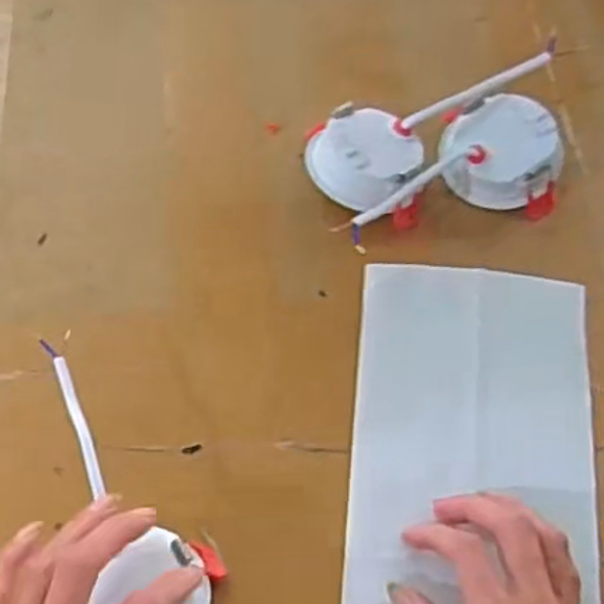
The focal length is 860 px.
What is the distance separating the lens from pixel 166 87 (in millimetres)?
568

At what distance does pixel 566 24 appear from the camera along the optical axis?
2.058 feet

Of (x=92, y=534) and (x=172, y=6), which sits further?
(x=172, y=6)

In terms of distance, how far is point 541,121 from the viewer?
54.1 centimetres

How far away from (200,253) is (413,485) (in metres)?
0.183

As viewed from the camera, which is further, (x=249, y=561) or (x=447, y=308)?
(x=447, y=308)

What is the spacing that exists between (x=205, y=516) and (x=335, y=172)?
21.5 cm

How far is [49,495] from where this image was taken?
1.430ft

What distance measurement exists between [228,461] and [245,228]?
0.484 feet

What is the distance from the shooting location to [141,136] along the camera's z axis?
0.549 metres

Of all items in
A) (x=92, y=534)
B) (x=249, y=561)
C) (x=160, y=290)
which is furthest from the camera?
(x=160, y=290)

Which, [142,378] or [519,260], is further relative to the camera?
[519,260]

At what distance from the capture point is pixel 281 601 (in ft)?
1.382

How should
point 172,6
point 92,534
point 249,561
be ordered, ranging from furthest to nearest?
1. point 172,6
2. point 249,561
3. point 92,534

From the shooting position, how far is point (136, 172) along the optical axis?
536 millimetres

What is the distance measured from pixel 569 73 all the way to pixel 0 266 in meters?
0.397

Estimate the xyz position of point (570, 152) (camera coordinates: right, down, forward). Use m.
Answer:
(0.172, -0.095, 0.581)

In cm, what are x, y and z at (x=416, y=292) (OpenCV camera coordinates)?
(6.5, -0.4, 50.7)

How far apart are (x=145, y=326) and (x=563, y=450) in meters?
0.239

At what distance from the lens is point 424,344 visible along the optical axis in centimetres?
49.2

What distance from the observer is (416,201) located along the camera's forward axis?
0.537 m

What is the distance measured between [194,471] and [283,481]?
47 millimetres

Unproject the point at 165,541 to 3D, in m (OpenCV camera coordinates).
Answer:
(-0.066, 0.115, 0.400)
